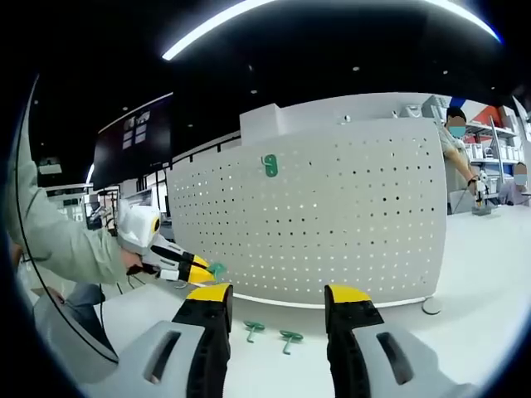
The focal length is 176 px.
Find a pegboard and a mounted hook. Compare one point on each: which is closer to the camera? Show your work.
Pegboard: pixel (332, 224), depth ≈ 30.5 cm
Mounted hook: pixel (270, 167), depth ≈ 33.9 cm
Comparison: 30.5 < 33.9
Answer: pegboard
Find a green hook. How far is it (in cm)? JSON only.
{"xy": [217, 268], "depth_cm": 27.9}
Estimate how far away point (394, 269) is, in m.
0.26
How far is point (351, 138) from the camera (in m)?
0.27
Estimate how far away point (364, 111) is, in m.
2.25
